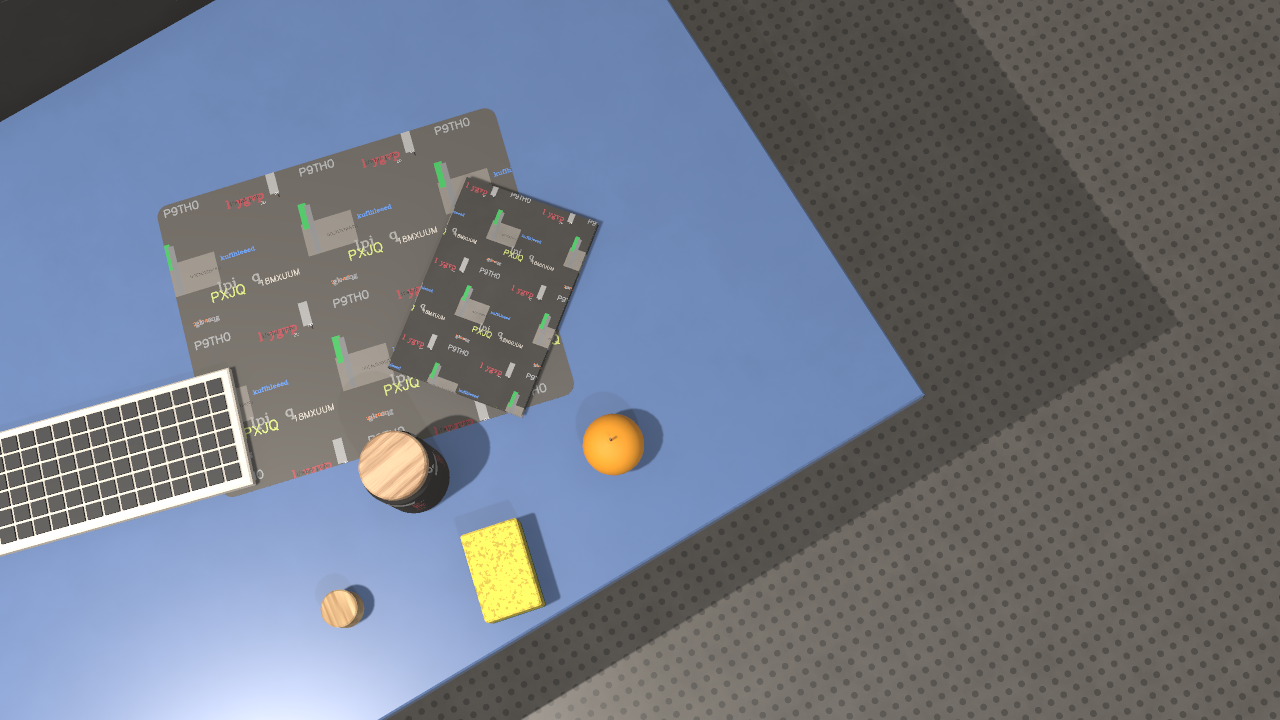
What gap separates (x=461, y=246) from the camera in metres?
1.59

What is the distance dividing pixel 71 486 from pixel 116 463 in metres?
0.05

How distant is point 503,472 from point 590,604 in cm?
81.5

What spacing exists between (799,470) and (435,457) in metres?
0.38

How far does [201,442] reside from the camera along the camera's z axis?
61.29 inches

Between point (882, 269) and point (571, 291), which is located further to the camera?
point (882, 269)

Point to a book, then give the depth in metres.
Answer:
[493, 296], 1.576 metres

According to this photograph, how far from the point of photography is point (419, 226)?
5.278 feet

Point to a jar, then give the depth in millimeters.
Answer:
(404,471), 1441 millimeters

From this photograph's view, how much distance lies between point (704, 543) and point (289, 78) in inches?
40.50

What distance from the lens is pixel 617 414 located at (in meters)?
1.51

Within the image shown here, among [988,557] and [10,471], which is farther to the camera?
[988,557]

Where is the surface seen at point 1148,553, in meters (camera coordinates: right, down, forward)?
(0.786, 0.299, 2.273)

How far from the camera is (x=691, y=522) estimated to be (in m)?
1.52

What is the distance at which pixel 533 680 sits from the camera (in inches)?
90.36

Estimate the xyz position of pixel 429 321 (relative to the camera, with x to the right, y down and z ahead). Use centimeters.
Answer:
(-22.6, -4.1, 157.5)

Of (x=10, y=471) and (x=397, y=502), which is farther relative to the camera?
(x=10, y=471)

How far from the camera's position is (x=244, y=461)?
155.2 centimetres

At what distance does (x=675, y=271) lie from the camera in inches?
62.18
